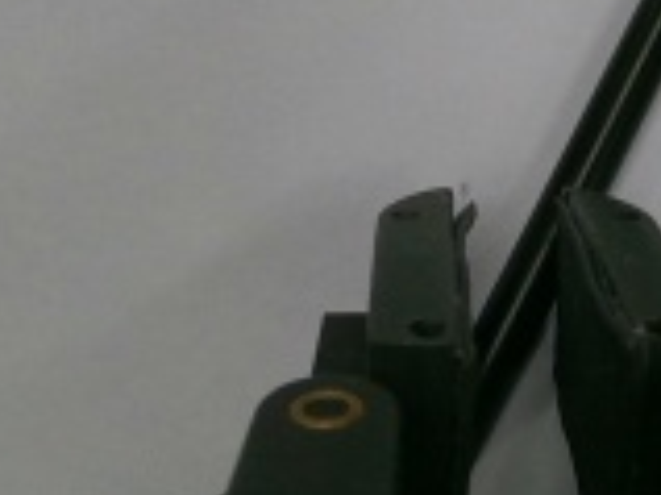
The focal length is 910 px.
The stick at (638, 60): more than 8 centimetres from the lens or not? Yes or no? Yes.
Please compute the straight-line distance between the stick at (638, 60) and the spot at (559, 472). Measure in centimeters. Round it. Approximately 5 centimetres.
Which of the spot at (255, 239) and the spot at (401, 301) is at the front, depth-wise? The spot at (401, 301).
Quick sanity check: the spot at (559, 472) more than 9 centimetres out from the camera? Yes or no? Yes.
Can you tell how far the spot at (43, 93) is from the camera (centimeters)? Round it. Its depth is about 13 centimetres.
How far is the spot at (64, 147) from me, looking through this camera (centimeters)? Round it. Somewhere near 12 centimetres.
